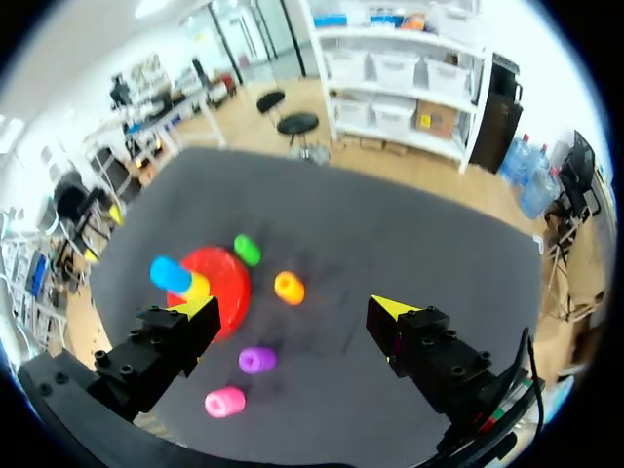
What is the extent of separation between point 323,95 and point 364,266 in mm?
2661

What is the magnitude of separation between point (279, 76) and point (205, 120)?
1.580m

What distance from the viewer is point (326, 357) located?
24.1cm

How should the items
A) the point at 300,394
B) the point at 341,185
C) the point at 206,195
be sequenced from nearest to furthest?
1. the point at 300,394
2. the point at 341,185
3. the point at 206,195

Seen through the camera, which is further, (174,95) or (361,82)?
(174,95)

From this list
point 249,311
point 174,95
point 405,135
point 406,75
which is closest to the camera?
point 249,311

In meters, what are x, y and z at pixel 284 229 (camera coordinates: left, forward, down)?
(0.028, 0.367, 0.004)

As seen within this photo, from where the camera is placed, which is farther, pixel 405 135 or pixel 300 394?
pixel 405 135

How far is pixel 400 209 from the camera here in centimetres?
33.5

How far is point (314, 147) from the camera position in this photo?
164.0 centimetres

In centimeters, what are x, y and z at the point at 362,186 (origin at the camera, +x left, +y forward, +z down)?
(-11.9, 37.9, -7.9)

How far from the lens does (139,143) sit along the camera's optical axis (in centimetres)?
183.0

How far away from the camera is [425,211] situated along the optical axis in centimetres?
31.9

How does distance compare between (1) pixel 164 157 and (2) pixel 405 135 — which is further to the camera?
(1) pixel 164 157

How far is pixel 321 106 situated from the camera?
2.071 metres

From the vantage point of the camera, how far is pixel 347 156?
151.2 cm

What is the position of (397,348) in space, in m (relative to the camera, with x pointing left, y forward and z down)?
(-0.041, 0.070, 0.051)

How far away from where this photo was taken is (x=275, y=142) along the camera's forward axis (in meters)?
1.844

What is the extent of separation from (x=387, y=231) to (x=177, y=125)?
13.995 ft

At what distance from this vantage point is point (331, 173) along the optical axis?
0.416 m

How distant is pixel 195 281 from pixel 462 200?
150.5 centimetres

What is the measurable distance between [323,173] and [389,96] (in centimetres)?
134.0

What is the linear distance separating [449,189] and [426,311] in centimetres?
147.0
